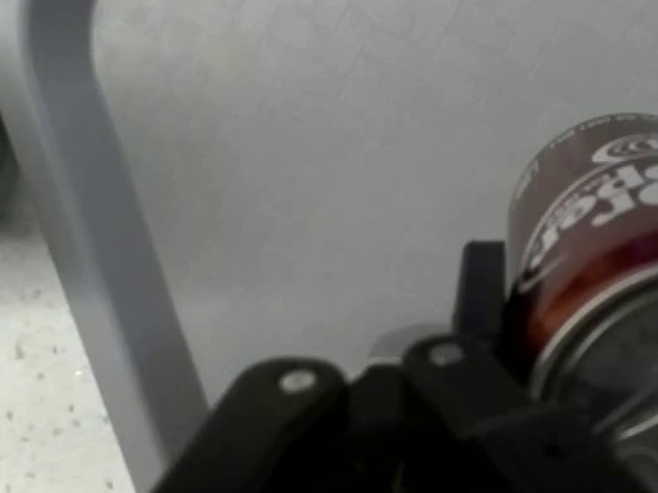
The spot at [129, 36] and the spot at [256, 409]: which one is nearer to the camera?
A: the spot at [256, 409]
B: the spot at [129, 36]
A
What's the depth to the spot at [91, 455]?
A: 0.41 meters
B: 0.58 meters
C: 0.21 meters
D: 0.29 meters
D
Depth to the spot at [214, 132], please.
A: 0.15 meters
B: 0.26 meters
B
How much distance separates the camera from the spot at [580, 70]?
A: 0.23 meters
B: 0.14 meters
A
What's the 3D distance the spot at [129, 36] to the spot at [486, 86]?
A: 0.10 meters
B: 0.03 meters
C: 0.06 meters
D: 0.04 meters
A
